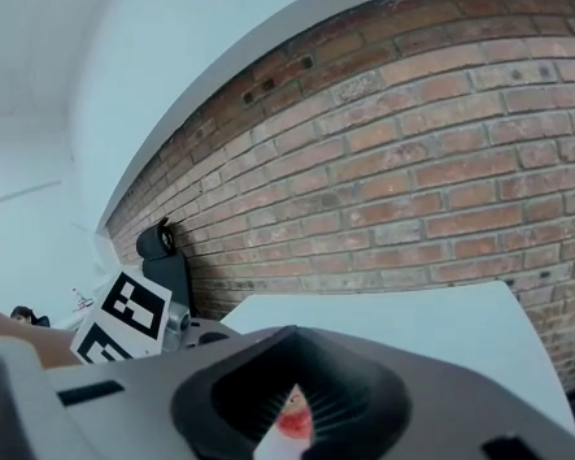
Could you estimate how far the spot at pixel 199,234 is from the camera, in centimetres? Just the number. 79.4
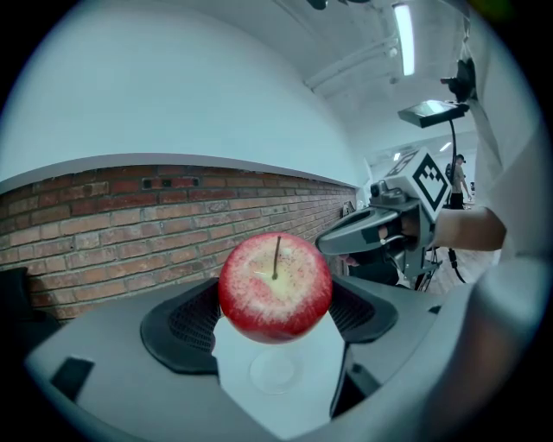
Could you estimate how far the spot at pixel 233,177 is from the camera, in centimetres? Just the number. 61.5
